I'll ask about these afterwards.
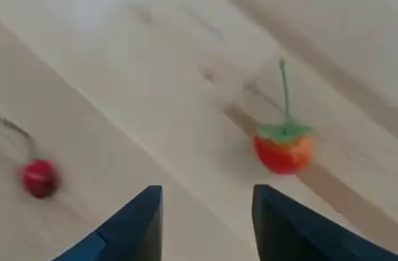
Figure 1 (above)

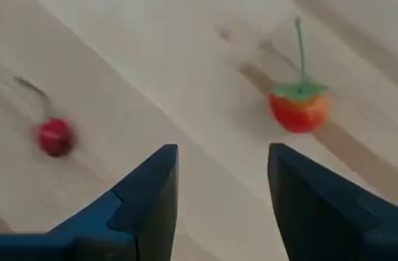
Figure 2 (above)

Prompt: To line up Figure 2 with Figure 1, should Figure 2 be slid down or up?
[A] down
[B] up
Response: A

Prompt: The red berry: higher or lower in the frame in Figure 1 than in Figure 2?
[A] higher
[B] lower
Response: B

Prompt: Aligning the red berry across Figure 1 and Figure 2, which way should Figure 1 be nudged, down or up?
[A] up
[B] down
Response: A

